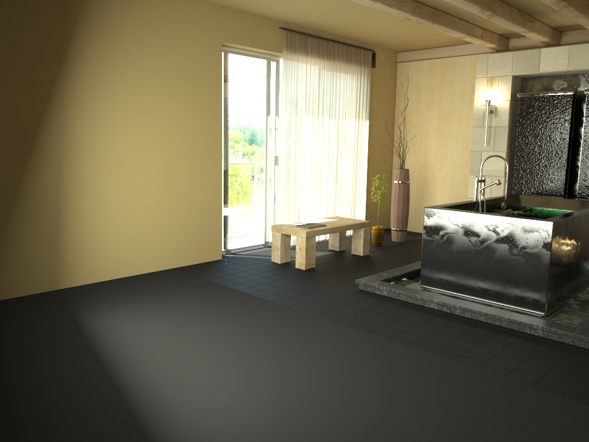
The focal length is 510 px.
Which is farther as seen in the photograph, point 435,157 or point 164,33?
point 435,157

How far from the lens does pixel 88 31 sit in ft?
14.2

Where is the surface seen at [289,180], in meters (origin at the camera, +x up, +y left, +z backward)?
(0.40, 0.07, -6.19)

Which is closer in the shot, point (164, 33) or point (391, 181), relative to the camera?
point (164, 33)

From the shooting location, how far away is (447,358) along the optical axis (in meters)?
3.11

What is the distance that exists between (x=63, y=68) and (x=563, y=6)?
4.29 m

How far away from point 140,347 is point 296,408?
1.20 m

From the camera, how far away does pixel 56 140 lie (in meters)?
4.23

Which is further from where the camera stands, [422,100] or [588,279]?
[422,100]

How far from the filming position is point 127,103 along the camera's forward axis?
4.64 m

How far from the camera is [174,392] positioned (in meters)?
2.63

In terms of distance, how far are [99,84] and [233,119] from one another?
165cm

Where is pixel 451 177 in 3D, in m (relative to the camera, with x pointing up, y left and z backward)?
(0.50, -2.21, -7.18)

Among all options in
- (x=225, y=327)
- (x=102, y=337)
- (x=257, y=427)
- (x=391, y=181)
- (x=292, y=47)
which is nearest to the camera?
(x=257, y=427)

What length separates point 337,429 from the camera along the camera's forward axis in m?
2.32

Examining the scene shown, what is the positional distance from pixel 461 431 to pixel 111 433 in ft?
5.13

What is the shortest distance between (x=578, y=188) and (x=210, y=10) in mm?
4490

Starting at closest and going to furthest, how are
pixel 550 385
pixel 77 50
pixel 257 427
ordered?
pixel 257 427, pixel 550 385, pixel 77 50

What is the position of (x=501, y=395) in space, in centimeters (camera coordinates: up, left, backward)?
(-95, -108, -267)

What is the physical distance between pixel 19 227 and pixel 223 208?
7.22ft

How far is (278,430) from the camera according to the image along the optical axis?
2.30m

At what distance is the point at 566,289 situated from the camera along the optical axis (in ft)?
13.6

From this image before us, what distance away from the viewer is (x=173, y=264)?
518 cm
